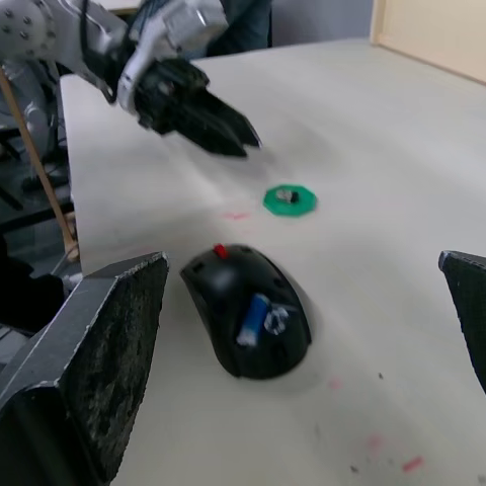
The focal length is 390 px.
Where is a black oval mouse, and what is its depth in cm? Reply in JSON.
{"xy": [249, 306], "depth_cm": 23.3}
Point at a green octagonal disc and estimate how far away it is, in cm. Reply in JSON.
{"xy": [294, 201], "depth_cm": 34.7}
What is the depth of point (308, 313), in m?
0.256
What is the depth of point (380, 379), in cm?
21.6
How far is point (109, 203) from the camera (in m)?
0.367
